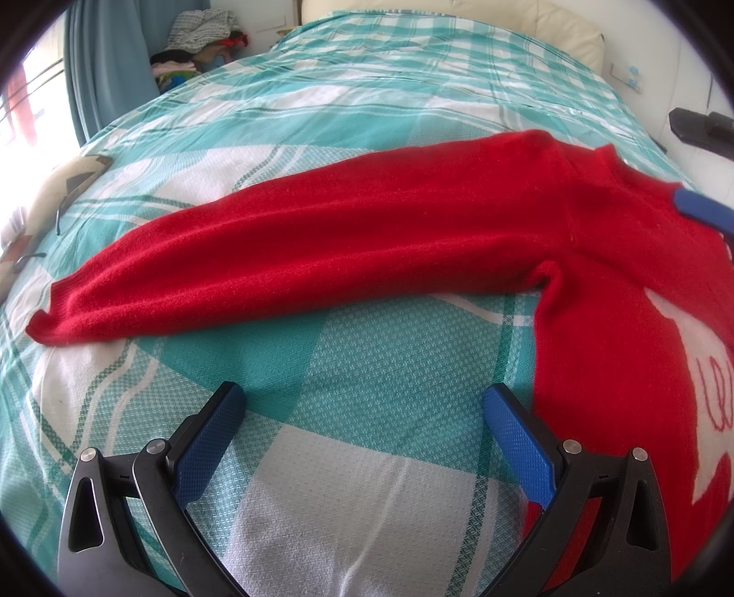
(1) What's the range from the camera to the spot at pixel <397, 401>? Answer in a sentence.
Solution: The estimated depth of the spot at pixel <397, 401> from the camera is 91 millimeters.
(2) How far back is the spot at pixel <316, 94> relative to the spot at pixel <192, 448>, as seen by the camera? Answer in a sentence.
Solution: The distance from the camera to the spot at pixel <316, 94> exceeds that to the spot at pixel <192, 448> by 196 millimeters.
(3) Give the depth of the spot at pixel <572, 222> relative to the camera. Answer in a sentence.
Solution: The spot at pixel <572, 222> has a depth from the camera of 129 millimeters.
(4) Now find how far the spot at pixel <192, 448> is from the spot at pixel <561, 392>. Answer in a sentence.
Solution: From the spot at pixel <561, 392> to the spot at pixel <192, 448> it is 128 millimeters.
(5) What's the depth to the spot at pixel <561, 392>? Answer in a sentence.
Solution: The camera sees the spot at pixel <561, 392> at a depth of 88 millimeters.
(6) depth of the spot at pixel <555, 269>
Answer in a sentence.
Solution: From the viewpoint of this photo, the spot at pixel <555, 269> is 109 millimeters away.
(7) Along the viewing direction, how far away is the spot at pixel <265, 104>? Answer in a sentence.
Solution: The depth of the spot at pixel <265, 104> is 257 millimeters.
